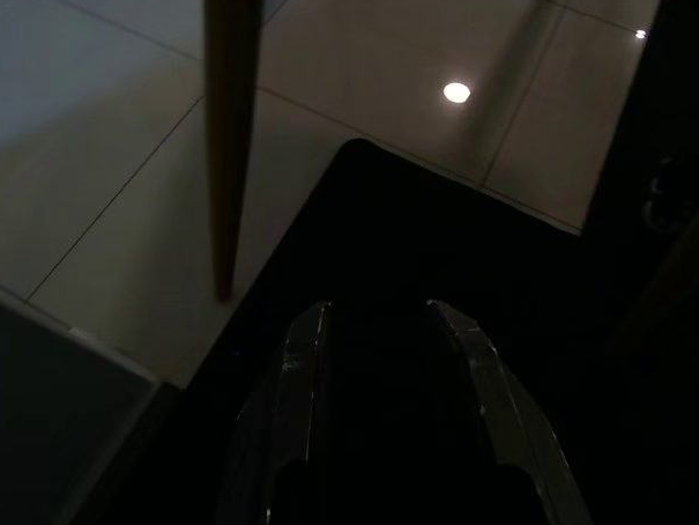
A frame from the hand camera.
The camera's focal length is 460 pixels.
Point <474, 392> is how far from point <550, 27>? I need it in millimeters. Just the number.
1232
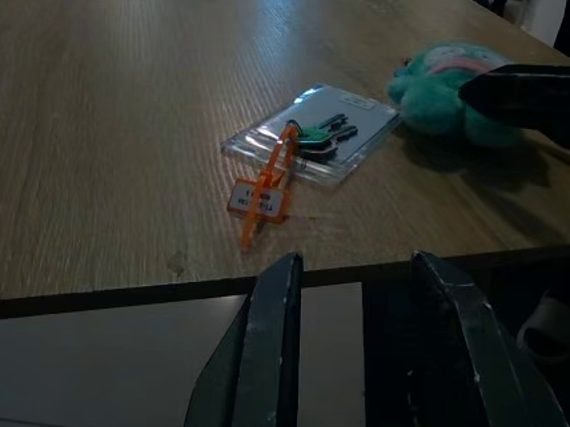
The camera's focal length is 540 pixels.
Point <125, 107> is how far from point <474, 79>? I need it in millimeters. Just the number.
191
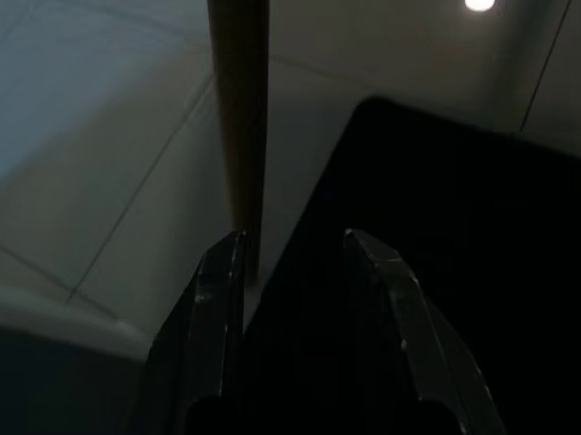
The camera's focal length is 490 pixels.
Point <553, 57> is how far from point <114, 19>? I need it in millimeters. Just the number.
881
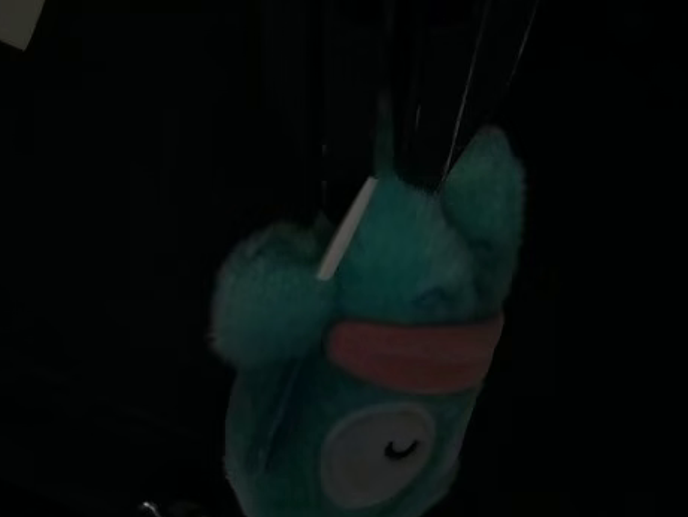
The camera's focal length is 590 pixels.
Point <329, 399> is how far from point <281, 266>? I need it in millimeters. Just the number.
28
